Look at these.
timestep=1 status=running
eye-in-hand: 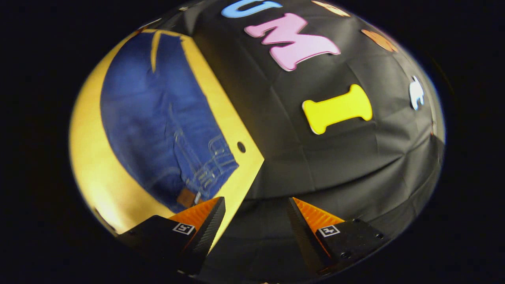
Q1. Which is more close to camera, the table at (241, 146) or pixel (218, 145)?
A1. pixel (218, 145)

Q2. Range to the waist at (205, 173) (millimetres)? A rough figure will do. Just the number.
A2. 297

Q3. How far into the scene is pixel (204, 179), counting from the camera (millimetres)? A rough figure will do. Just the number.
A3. 280

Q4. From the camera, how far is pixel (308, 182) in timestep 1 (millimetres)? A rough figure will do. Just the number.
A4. 579

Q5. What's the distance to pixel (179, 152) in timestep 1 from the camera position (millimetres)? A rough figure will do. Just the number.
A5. 249

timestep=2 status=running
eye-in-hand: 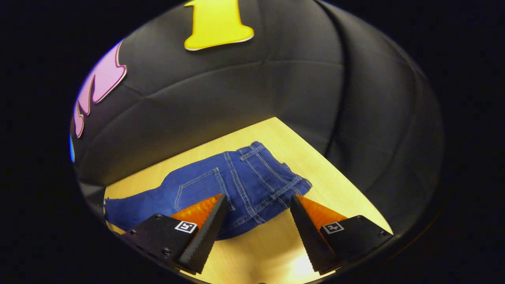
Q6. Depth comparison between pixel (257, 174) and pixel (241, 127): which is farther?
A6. pixel (241, 127)

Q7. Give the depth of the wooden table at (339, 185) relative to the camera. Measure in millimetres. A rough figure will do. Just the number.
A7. 195

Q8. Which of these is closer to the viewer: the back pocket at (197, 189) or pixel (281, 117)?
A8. back pocket at (197, 189)

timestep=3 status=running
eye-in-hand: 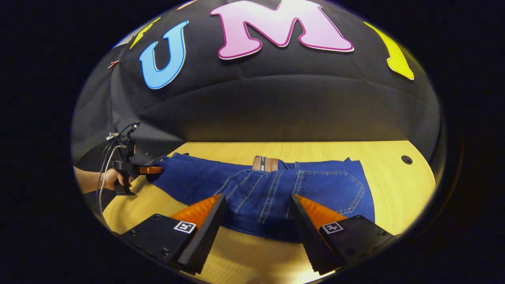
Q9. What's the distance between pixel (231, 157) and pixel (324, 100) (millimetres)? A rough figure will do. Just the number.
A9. 367

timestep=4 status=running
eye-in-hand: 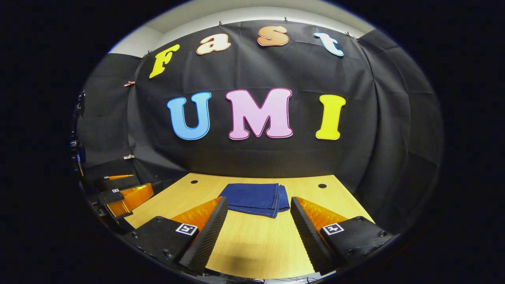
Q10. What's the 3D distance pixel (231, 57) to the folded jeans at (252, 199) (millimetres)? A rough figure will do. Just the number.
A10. 896

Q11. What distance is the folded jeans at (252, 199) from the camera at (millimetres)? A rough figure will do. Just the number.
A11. 576

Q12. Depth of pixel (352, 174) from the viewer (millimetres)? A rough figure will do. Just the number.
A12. 697

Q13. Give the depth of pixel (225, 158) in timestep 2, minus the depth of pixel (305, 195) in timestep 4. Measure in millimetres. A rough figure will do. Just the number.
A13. -316

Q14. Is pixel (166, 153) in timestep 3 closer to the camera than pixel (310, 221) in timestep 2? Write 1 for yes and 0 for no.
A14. 0

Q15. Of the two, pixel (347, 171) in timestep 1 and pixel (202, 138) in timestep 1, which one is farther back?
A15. pixel (347, 171) in timestep 1

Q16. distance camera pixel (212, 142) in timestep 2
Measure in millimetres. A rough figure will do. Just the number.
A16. 376

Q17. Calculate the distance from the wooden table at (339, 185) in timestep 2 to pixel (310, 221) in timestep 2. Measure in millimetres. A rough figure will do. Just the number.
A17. 169

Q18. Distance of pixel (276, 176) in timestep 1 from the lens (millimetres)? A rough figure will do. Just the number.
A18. 652

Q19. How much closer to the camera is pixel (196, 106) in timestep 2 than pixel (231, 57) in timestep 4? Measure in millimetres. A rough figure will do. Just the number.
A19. 292

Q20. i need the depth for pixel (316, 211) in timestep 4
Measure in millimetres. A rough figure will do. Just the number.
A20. 97

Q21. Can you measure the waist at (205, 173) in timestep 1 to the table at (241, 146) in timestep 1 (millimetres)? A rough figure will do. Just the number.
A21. 258

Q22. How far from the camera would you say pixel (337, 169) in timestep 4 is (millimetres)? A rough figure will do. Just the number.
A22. 722

